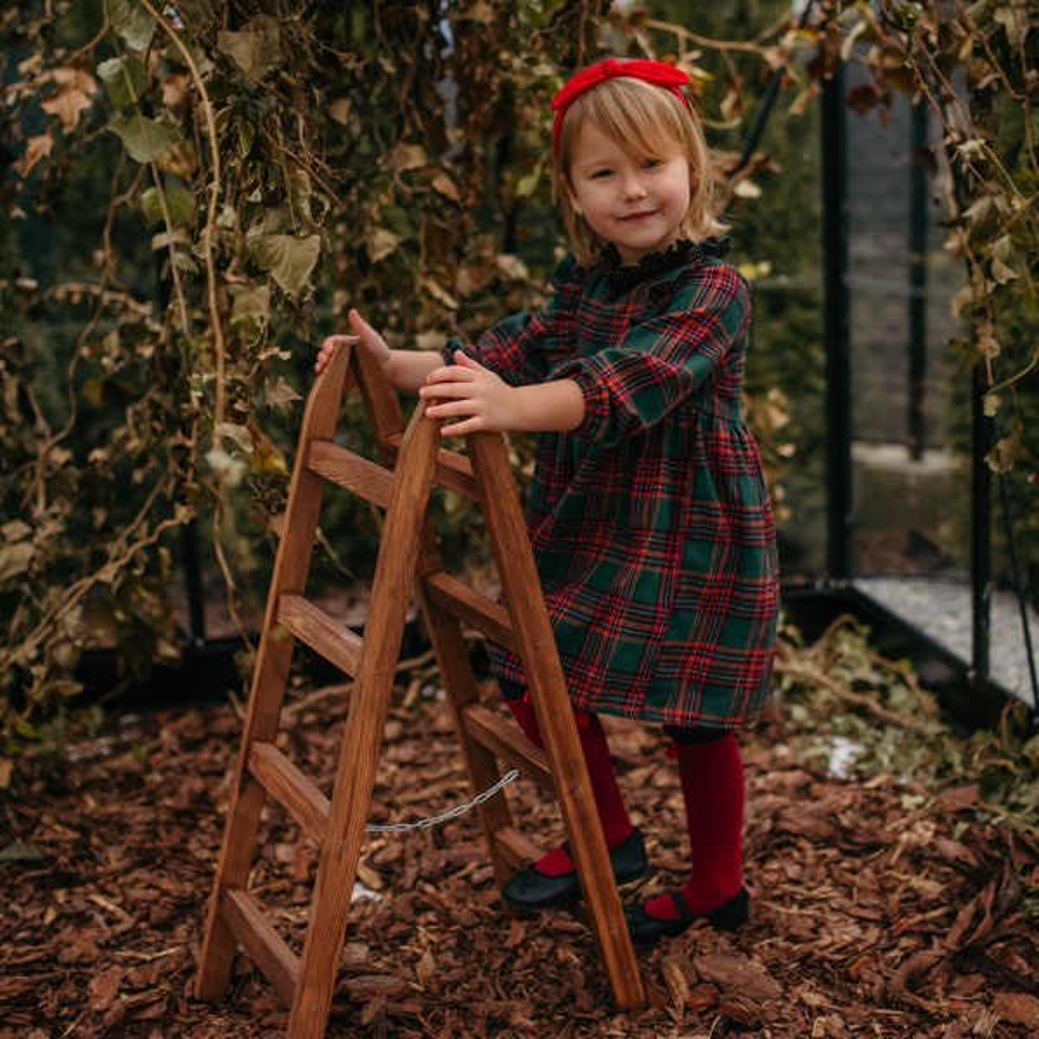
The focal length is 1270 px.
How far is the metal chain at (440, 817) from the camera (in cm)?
179.9
